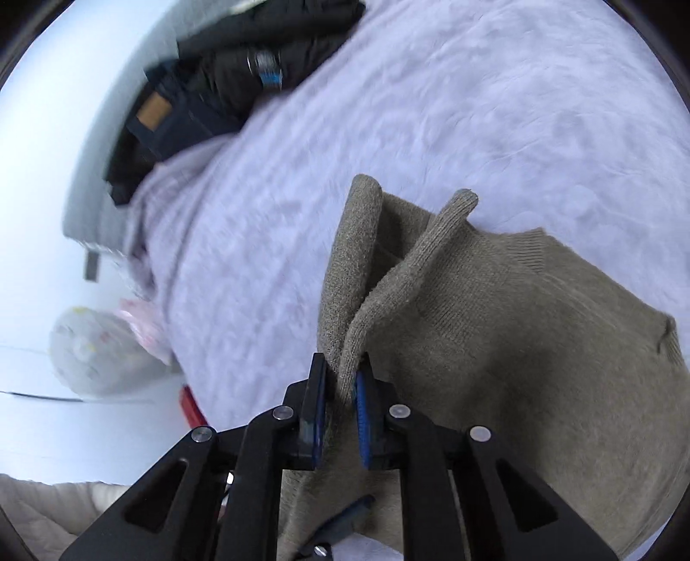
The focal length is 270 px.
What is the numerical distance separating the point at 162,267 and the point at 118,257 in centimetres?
44.9

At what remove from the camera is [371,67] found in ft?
0.834

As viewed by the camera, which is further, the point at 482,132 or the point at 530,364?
the point at 482,132

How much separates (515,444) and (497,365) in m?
0.053

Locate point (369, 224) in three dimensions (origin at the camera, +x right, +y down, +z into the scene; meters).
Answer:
(0.013, -0.030, 0.114)

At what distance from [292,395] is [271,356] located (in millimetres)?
234

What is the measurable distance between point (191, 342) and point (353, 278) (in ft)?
1.633

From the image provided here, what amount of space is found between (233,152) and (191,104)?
0.581 ft

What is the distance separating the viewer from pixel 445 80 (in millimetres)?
189

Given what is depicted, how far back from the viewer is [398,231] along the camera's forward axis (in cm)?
15.7

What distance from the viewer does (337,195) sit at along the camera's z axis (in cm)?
26.8

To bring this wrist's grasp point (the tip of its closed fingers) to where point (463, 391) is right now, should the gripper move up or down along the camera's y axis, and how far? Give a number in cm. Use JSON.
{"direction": "down", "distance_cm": 2.1}

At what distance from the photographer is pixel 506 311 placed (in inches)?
4.99

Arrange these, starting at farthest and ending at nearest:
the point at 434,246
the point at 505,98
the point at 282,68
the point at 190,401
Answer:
the point at 190,401 > the point at 282,68 > the point at 505,98 > the point at 434,246

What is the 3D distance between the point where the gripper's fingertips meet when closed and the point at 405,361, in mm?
43

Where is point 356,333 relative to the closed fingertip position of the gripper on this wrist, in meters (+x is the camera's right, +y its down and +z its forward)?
(0.006, -0.020, -0.026)

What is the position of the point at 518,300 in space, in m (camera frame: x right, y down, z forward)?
(0.101, 0.005, 0.124)

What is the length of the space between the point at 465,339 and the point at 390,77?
0.299 meters

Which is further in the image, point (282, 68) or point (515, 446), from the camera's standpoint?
point (282, 68)

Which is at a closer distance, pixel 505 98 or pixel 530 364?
pixel 530 364

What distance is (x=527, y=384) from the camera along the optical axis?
11.7 cm

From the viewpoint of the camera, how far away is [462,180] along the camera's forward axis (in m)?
0.181

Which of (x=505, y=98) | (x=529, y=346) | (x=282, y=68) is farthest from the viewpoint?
(x=282, y=68)

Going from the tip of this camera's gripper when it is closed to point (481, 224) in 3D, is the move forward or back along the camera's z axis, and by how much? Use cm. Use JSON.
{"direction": "forward", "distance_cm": 4.0}

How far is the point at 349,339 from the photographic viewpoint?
0.339 ft

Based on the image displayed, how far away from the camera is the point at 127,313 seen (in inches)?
32.38

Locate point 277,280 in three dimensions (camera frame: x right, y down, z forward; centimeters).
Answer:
(-7.5, -1.4, 31.6)
